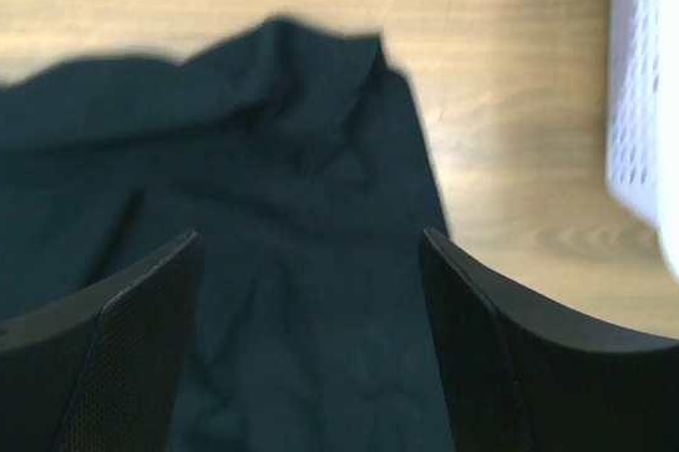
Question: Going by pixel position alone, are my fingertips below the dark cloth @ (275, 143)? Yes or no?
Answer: yes

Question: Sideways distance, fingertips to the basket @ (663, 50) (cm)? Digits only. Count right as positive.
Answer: 13.9

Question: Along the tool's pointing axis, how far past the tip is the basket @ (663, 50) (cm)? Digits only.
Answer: 8.1

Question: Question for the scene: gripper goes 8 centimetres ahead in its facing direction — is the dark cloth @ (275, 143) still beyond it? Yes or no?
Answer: yes

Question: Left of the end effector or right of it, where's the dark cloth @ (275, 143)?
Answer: left

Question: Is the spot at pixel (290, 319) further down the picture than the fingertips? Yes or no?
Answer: yes

